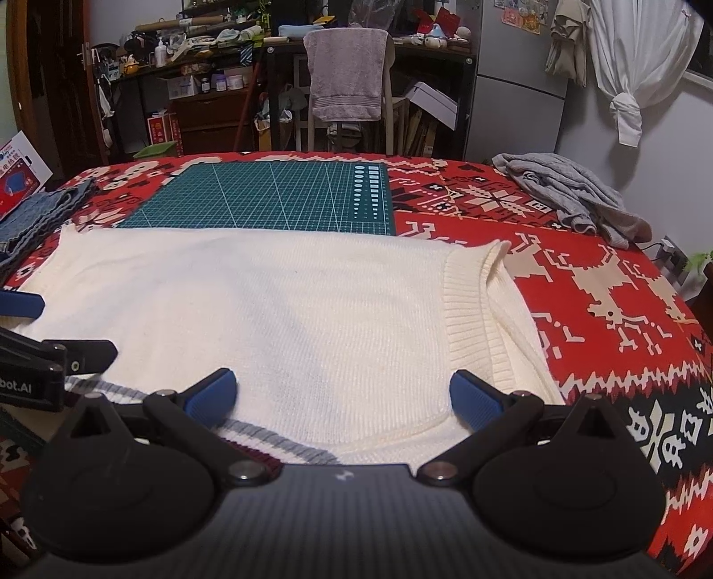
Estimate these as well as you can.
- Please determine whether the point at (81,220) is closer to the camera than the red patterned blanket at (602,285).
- No.
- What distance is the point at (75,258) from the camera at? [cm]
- Approximately 22.5 cm.
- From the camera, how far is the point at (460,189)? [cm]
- Approximately 38.0 cm.
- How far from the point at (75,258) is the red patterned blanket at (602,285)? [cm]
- Approximately 47.5 cm.
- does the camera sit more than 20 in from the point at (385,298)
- No.
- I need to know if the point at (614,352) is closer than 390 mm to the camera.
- Yes.
